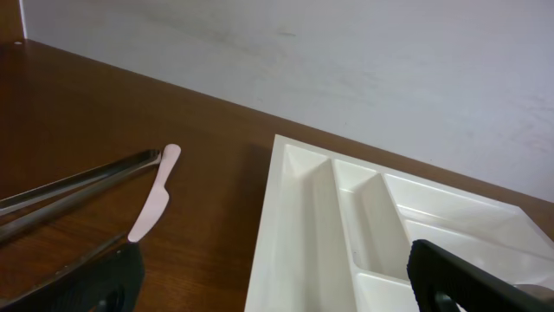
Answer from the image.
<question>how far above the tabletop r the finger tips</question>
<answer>~168 millimetres</answer>
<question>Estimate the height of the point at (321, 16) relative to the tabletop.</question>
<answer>~217 millimetres</answer>
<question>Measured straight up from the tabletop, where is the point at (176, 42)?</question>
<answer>~86 millimetres</answer>
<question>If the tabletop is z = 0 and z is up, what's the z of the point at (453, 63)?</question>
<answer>~215 millimetres</answer>
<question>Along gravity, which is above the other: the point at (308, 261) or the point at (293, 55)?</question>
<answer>the point at (293, 55)</answer>
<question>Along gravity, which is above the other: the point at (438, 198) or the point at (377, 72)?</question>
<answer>the point at (377, 72)</answer>
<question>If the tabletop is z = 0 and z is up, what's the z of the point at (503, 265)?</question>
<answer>~19 millimetres</answer>
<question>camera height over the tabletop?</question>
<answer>~243 millimetres</answer>
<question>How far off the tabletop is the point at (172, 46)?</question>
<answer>~75 millimetres</answer>
